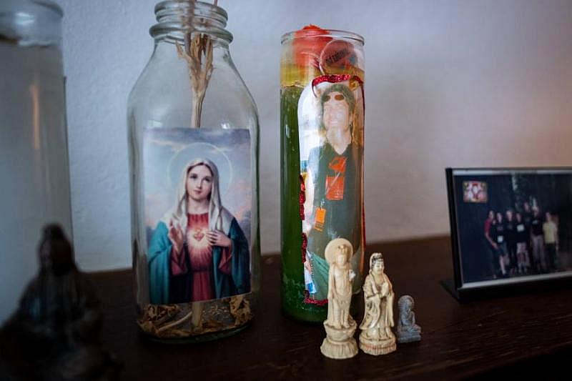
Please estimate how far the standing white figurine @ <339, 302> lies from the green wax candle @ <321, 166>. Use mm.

Best guess: 94 mm.

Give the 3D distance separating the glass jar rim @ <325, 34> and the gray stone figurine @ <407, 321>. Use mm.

Around 205 mm.

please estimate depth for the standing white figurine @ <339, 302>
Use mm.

The depth is 380 mm.

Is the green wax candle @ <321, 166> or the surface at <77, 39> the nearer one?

It's the green wax candle @ <321, 166>.

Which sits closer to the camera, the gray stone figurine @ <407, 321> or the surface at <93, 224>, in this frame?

The gray stone figurine @ <407, 321>, I think.

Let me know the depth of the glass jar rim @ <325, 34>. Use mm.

Close to 418 mm.

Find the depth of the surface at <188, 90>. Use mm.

Estimated at 412 mm.

